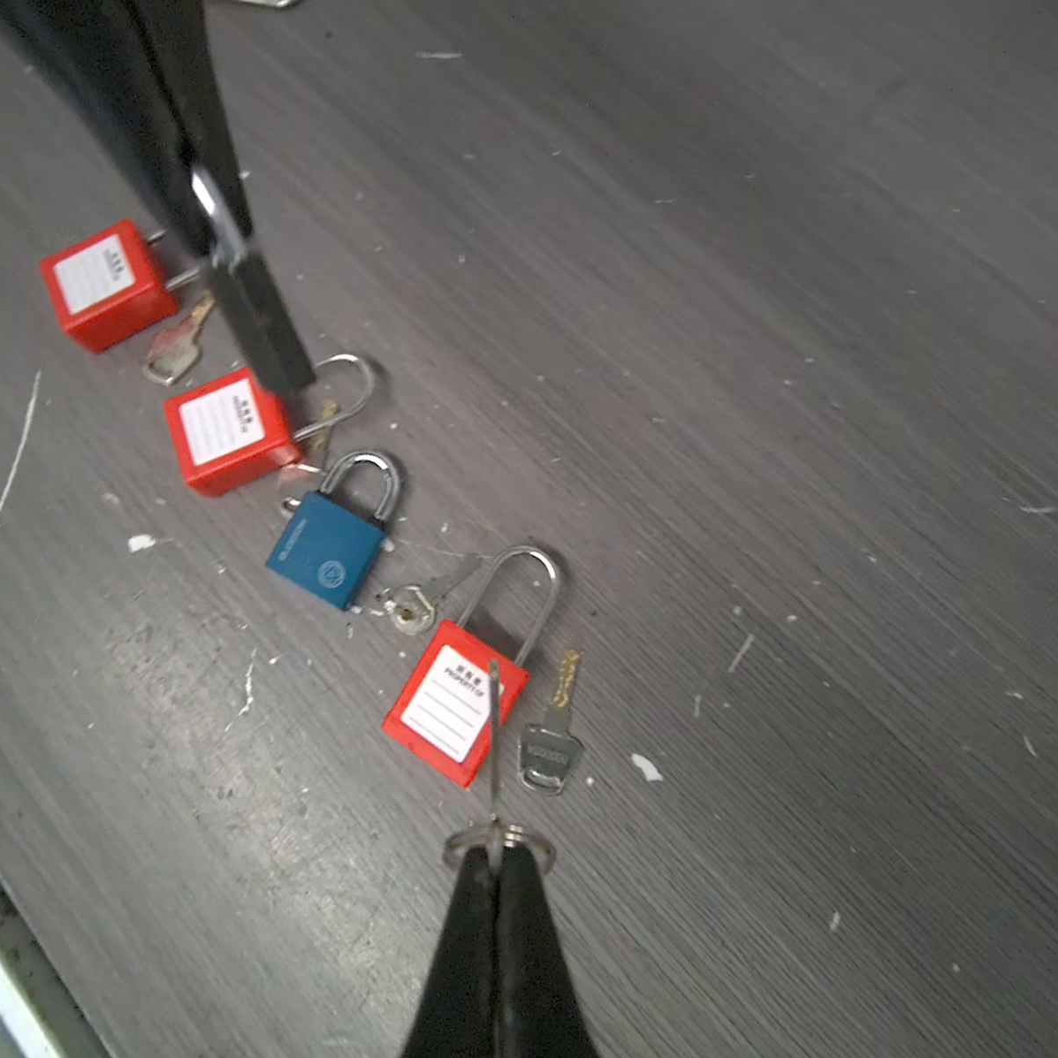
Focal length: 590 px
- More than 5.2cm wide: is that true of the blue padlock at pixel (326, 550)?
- No.
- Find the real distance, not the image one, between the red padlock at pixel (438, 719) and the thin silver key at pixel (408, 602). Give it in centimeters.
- Approximately 4.9cm.
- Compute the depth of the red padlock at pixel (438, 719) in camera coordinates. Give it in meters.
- Approximately 0.218m.
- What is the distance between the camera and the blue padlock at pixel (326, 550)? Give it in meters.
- Approximately 0.239m.
